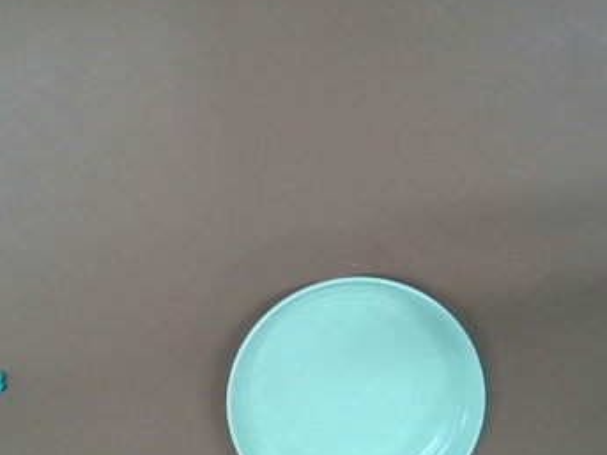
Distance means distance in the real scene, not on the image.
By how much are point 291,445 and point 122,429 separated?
13.5cm

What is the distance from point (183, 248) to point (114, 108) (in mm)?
116

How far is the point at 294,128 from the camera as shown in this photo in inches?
20.23

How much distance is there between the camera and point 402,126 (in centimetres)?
51.7

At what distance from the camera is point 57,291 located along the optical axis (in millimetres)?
525

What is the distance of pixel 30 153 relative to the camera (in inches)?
20.03

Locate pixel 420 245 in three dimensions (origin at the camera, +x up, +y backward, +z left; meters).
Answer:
(-0.014, -0.530, -0.090)

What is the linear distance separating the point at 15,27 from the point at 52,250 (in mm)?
167

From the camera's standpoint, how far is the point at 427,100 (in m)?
0.515

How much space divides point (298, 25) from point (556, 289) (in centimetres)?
28.4

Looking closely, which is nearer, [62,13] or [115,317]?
[62,13]

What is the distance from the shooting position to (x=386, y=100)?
51.4 cm

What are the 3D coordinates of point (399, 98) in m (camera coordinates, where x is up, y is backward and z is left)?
(0.096, -0.514, -0.071)

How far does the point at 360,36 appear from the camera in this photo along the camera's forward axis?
50.6 cm

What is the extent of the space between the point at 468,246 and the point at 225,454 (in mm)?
254

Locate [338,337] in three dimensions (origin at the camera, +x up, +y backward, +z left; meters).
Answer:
(-0.085, -0.534, -0.027)

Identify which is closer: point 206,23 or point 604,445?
point 206,23

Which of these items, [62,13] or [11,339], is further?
[11,339]

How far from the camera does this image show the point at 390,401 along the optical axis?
1.781ft

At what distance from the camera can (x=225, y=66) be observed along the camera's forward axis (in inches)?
19.90

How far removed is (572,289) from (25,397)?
1.444ft
